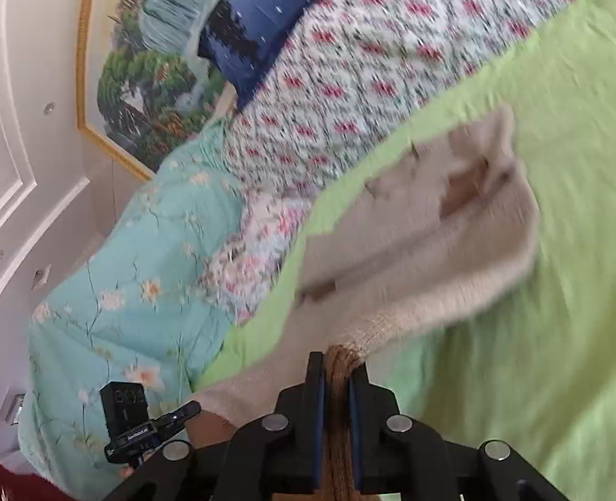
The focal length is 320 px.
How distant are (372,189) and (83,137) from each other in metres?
2.13

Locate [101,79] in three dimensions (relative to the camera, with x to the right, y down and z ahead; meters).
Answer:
(-1.120, -0.938, 1.283)

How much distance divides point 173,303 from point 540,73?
0.94 metres

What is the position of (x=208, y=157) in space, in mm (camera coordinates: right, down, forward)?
(-361, -337, 1091)

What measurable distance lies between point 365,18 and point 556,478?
731 mm

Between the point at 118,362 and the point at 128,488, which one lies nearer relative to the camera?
the point at 128,488

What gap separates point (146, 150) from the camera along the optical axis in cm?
157.8

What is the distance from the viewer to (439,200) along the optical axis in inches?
14.88

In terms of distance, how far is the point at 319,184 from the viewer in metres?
0.93

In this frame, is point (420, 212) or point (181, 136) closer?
point (420, 212)

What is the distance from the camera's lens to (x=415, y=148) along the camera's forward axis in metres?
0.53

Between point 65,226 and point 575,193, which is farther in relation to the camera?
point 65,226

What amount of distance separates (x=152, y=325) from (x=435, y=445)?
83.2 cm

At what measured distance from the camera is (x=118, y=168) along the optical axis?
1.85 m

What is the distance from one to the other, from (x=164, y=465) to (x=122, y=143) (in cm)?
203.1

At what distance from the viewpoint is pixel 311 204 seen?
967mm

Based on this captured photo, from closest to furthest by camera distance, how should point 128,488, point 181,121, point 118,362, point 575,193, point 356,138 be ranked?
point 128,488, point 575,193, point 118,362, point 356,138, point 181,121

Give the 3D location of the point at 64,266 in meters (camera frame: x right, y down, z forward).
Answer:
(-2.326, 0.081, 2.409)

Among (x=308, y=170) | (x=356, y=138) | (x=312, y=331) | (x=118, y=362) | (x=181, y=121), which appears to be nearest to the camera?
(x=312, y=331)

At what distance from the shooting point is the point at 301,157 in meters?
0.86

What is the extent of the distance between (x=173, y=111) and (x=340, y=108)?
0.95m

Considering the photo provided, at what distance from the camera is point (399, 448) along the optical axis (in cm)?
6.7

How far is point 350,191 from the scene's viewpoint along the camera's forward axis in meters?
0.73
